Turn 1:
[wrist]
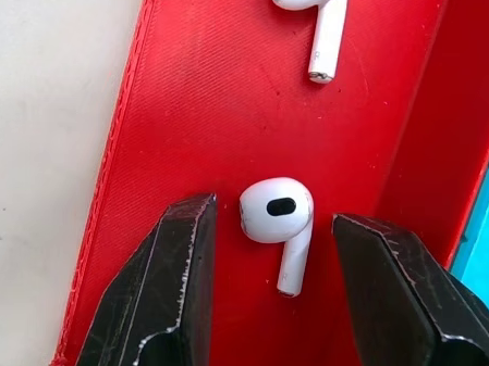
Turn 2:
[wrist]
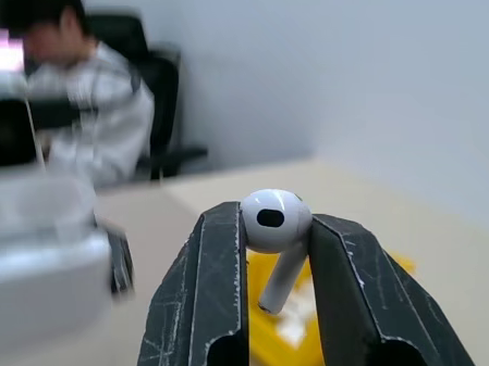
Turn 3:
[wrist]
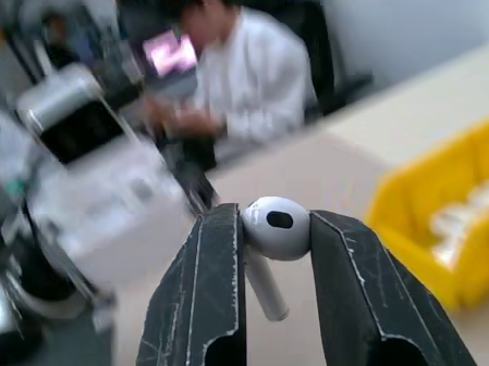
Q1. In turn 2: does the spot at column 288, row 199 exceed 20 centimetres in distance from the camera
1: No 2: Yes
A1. 1

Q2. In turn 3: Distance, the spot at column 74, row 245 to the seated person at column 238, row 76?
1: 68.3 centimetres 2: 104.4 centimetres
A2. 2

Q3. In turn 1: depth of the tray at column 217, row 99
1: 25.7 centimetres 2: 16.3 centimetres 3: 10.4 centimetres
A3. 3

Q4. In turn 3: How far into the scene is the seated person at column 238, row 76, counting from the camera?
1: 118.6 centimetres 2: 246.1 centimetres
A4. 1

